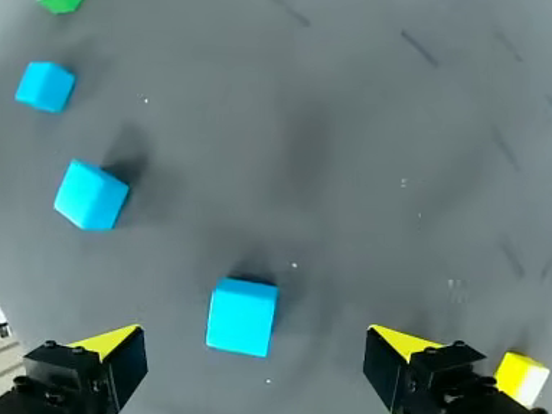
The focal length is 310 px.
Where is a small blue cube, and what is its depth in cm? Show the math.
Pixel: (242, 309)
Edges: (209, 312), (273, 322)
Span in pixels = √((273 − 209)² + (322 − 312)²) = 65 px
Actual span ≈ 3.0 cm
Depth = focal length × actual span / span in pixels = 310 × 3.0 / 65 = 14.3 cm
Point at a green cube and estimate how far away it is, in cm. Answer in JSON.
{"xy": [62, 2], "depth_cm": 16.3}
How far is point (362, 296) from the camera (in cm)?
15.7
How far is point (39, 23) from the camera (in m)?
0.187
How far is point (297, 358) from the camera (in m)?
0.161
